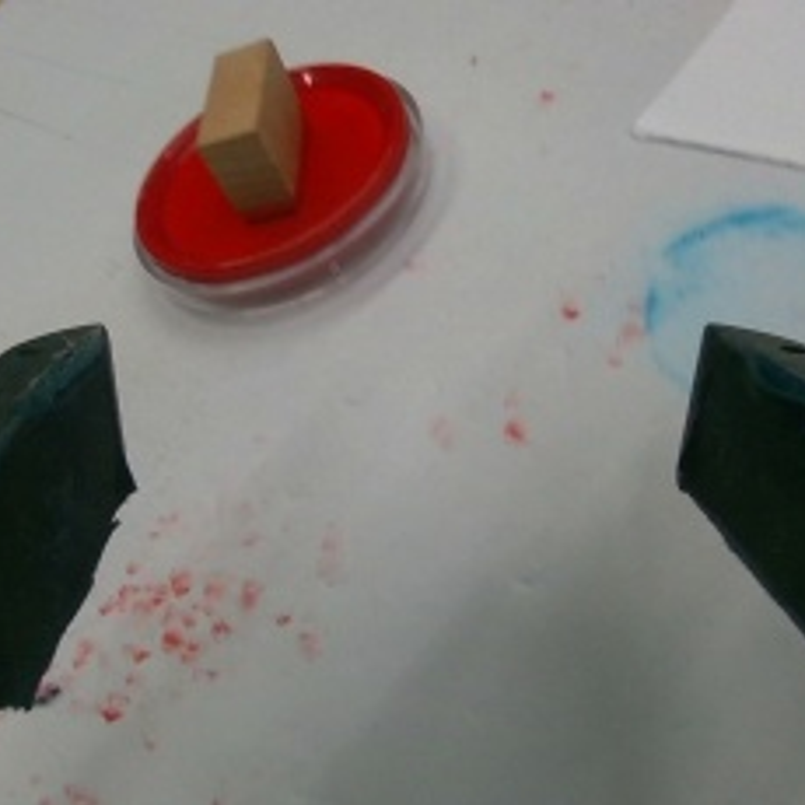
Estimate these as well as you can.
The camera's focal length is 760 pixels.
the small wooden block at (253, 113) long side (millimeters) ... 39
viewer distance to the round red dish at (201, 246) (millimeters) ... 185
